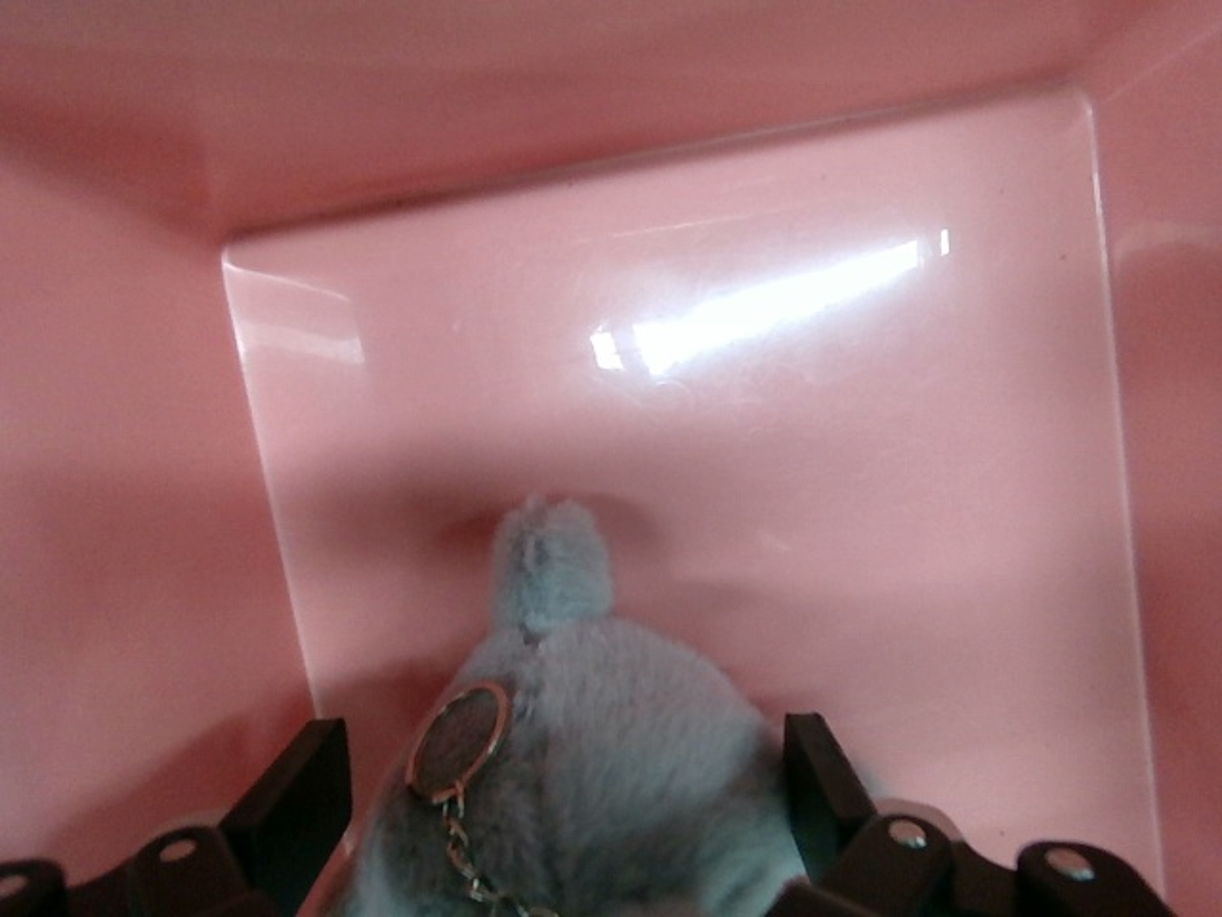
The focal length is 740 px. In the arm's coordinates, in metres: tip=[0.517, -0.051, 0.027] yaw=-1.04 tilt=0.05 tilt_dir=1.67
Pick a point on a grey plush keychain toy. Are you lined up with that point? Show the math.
Grey plush keychain toy: at (571, 767)
Where the gripper would land: (566, 730)
Offset right in the picture: about 0.004 m
Offset up in the picture: about 0.005 m (measured parallel to the ground, though from here the point appears below the landing spot)
Picture right, in the arm's axes = (cos(yaw), sin(yaw)) = (cos(-1.04), sin(-1.04)) = (0.506, -0.862)
Picture up, in the arm's axes = (-sin(yaw), cos(yaw)) = (0.862, 0.506)
Move = offset right * picture right + offset up * picture up = 0.004 * (0.506, -0.862) + 0.005 * (0.862, 0.506) = (0.006, -0.001) m
Goal = tip + move = (0.517, -0.051) + (0.006, -0.001) = (0.523, -0.052) m
Length of the move = sqrt(0.006^2 + (-0.001)^2) = 0.006 m
Lined up (within 0.02 m)? 0.006 < 0.02, so yes
